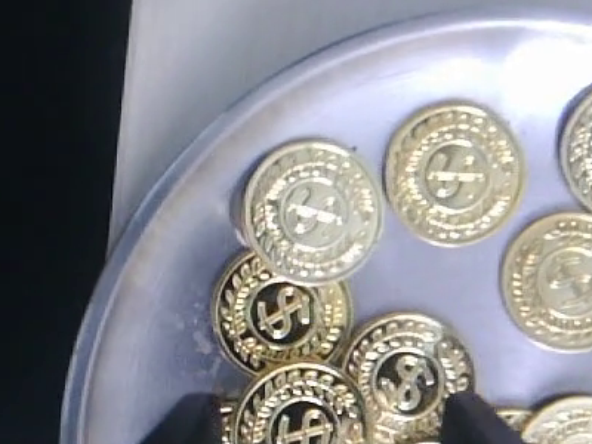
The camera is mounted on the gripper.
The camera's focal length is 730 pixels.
The z-distance from the camera to the spot at pixel (173, 85) is 18.4 centimetres.
The distance from the camera to the spot at pixel (150, 119) is 18.3 centimetres.
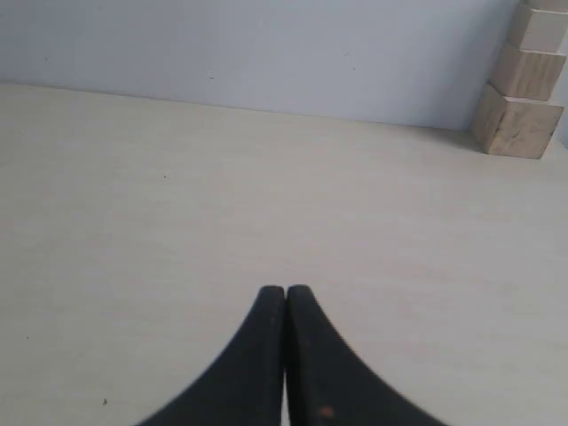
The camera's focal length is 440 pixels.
The z-distance from the camera to the spot at pixel (495, 236) is 45.8 centimetres.
The distance from the camera to the spot at pixel (128, 195) is 45.2 centimetres.
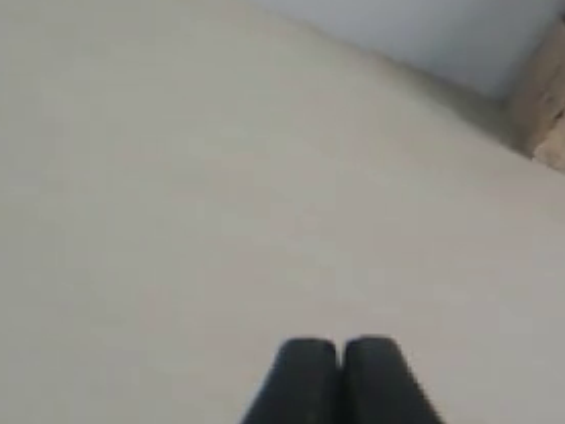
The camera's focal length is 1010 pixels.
The z-distance from the camera to the spot at pixel (289, 412) is 9.7 centimetres.
The distance from the camera to the spot at pixel (400, 179) is 57.3 centimetres.
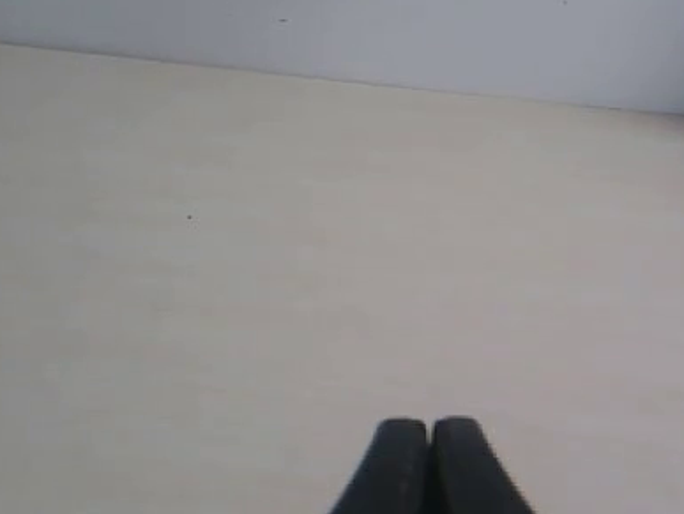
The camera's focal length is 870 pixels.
The z-distance from the camera to the spot at pixel (7, 324) is 41.7 centimetres.
The distance from the camera to the spot at pixel (326, 445) is 36.1 centimetres.
